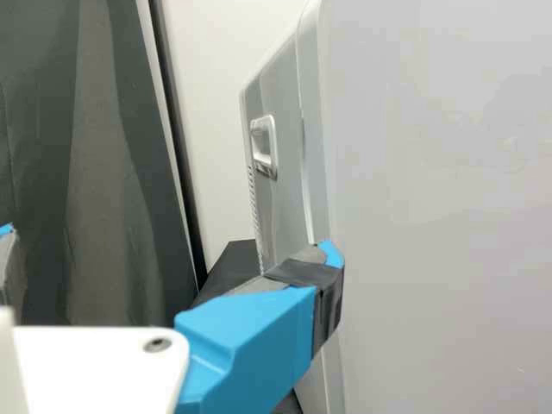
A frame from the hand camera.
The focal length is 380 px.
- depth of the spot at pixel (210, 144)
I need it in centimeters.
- I'd estimate 147.4 centimeters.
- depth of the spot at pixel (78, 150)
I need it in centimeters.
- I'd estimate 99.1 centimeters.
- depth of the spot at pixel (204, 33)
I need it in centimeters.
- I'd estimate 139.7 centimeters.
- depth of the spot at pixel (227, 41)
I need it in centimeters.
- I'd estimate 139.2 centimeters.
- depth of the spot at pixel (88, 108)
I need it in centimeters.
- I'd estimate 102.1 centimeters.
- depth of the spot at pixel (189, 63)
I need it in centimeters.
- I'd estimate 142.7 centimeters.
